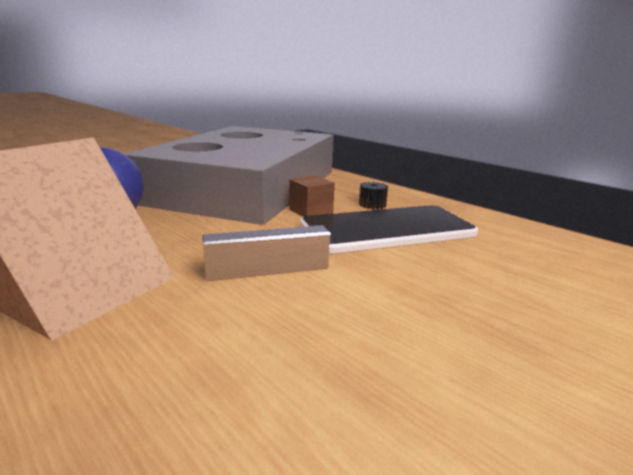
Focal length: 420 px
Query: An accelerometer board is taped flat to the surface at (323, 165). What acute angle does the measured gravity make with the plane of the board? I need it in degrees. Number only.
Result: 0
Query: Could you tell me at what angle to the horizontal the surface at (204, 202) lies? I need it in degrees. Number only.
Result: 90
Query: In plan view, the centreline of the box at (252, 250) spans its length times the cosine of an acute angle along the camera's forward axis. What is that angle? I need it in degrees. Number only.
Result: 73
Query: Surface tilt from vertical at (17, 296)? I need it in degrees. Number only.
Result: 0
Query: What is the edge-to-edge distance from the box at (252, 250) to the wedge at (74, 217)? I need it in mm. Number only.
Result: 21
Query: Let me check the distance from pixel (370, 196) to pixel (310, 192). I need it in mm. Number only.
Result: 72
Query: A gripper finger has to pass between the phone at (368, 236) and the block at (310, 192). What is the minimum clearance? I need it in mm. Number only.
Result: 9
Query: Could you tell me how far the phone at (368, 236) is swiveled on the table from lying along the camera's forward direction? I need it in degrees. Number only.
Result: 70
